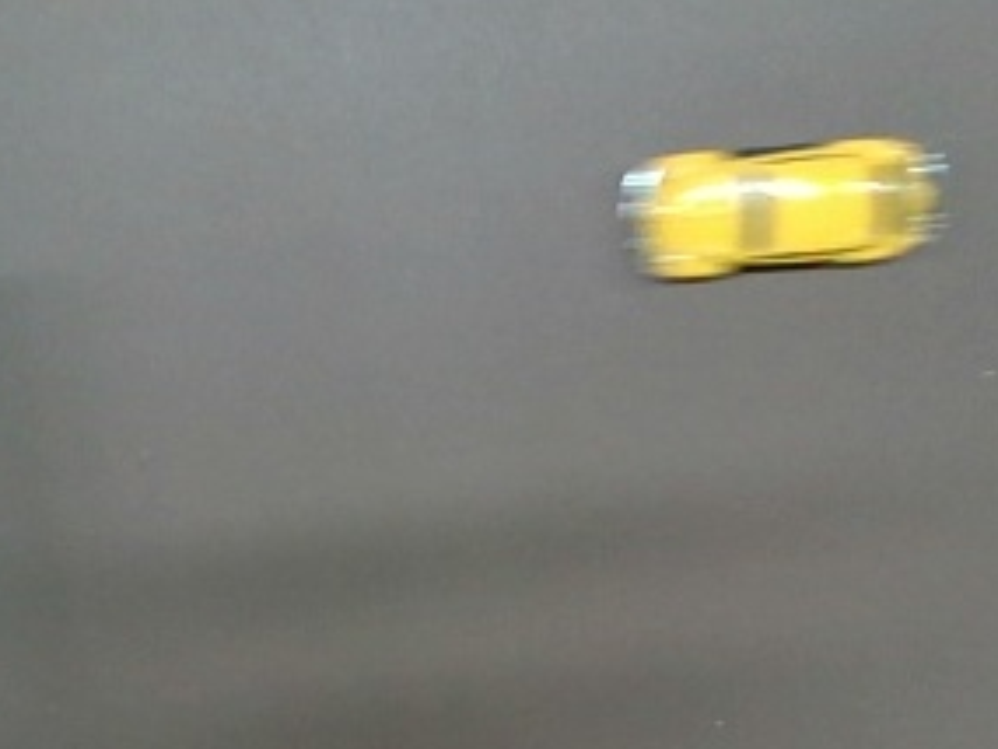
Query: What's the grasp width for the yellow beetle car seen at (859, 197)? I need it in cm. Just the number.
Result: 4.4
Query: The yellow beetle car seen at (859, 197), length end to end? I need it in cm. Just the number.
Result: 12.3
